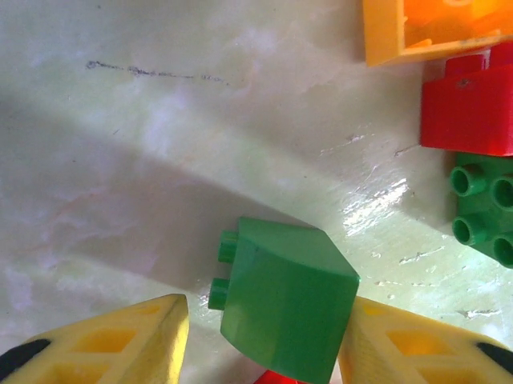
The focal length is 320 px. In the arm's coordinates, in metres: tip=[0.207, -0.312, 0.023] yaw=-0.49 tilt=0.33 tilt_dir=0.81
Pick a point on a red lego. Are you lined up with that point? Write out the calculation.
Red lego: pixel (467, 106)
Spot straight below the gripper: (260, 290)
Gap right in the picture ≈ 0.050 m
Gap up in the picture ≈ 0.054 m
Picture right, in the arm's axes = (cos(yaw), sin(yaw)) = (cos(-0.49), sin(-0.49)) = (0.882, -0.471)
Picture up, in the arm's axes = (-sin(yaw), cos(yaw)) = (0.471, 0.882)
Move = gap right × picture right + gap up × picture up = 0.050 × (0.882, -0.471) + 0.054 × (0.471, 0.882) = (0.070, 0.024) m
Goal = tip + move = (0.207, -0.312) + (0.070, 0.024) = (0.277, -0.288) m
Length of the move = √(0.070² + 0.024²) = 0.074 m
Lined up (within 0.02 m)? 0.074 ≥ 0.02, so no
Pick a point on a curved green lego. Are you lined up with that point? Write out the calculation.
Curved green lego: pixel (287, 302)
Spot straight below the gripper: (260, 290)
Gap right in the picture ≈ 0.004 m
Gap up in the picture ≈ 0.007 m, ignoring height (the point only appears below the landing spot because of the viewpoint)
Picture right, in the arm's axes = (cos(yaw), sin(yaw)) = (cos(-0.49), sin(-0.49)) = (0.882, -0.471)
Picture up, in the arm's axes = (-sin(yaw), cos(yaw)) = (0.471, 0.882)
Move = gap right × picture right + gap up × picture up = 0.004 × (0.882, -0.471) + 0.007 × (0.471, 0.882) = (0.007, 0.004) m
Goal = tip + move = (0.207, -0.312) + (0.007, 0.004) = (0.214, -0.308) m
Length of the move = √(0.007² + 0.004²) = 0.008 m
Lined up (within 0.02 m)? 0.008 < 0.02, so yes
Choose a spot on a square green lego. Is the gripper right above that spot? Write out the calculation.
Square green lego: pixel (482, 179)
Spot straight below the gripper: (260, 290)
Gap right in the picture ≈ 0.061 m
Gap up in the picture ≈ 0.034 m
Picture right, in the arm's axes = (cos(yaw), sin(yaw)) = (cos(-0.49), sin(-0.49)) = (0.882, -0.471)
Picture up, in the arm's axes = (-sin(yaw), cos(yaw)) = (0.471, 0.882)
Move = gap right × picture right + gap up × picture up = 0.061 × (0.882, -0.471) + 0.034 × (0.471, 0.882) = (0.070, 0.001) m
Goal = tip + move = (0.207, -0.312) + (0.070, 0.001) = (0.277, -0.311) m
Length of the move = √(0.070² + 0.001²) = 0.070 m
Lined up (within 0.02 m)? 0.070 ≥ 0.02, so no
